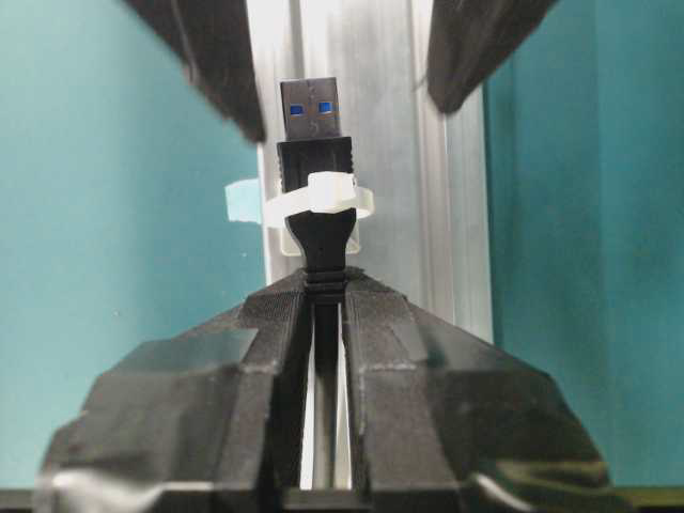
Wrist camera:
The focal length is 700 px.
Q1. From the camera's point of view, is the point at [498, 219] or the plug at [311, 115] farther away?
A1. The point at [498, 219]

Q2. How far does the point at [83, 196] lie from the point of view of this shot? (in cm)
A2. 20.8 centimetres

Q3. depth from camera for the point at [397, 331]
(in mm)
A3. 99 millimetres

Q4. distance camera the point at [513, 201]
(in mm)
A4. 214 millimetres

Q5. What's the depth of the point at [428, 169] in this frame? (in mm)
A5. 189 millimetres

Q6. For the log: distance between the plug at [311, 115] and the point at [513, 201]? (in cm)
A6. 9.0 centimetres

